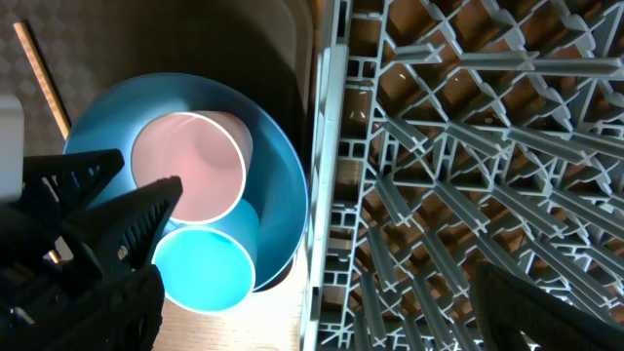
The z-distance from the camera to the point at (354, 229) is 30cm.
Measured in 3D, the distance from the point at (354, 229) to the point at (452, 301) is 13cm.
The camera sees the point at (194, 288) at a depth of 25cm.
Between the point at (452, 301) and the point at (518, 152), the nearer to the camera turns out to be the point at (518, 152).
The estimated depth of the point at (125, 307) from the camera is 8cm.
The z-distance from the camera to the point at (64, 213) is 19cm.
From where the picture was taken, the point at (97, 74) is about 27cm away.
